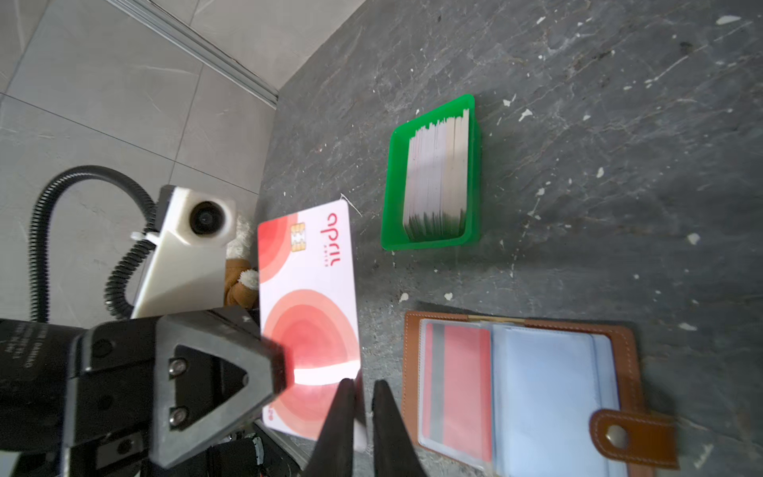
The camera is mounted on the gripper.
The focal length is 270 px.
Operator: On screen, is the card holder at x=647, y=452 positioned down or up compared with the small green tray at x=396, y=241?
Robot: down
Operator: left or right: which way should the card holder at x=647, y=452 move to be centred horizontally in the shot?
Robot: left
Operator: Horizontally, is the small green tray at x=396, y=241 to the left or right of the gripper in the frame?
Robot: right
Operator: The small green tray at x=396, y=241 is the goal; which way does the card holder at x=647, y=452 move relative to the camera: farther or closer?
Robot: farther
